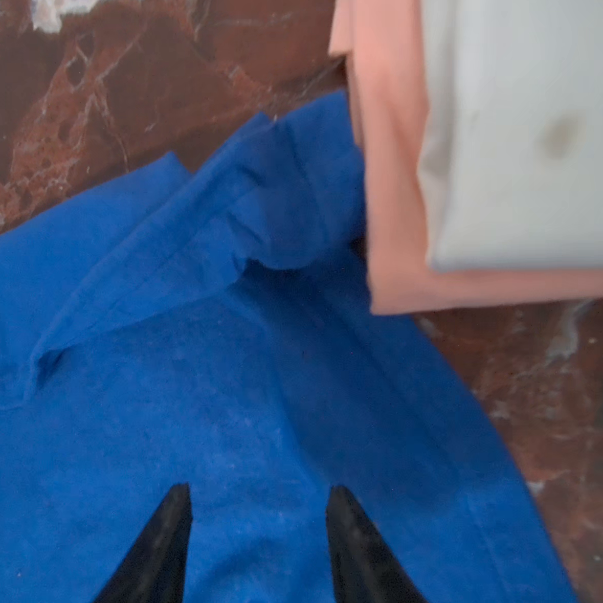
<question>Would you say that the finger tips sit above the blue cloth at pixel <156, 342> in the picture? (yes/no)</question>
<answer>No.</answer>
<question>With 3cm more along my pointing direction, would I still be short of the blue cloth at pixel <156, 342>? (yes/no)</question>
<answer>Yes.</answer>
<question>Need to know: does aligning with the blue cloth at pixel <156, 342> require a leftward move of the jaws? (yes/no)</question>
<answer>Yes.</answer>
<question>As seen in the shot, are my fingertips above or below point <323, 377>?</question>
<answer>Below.</answer>
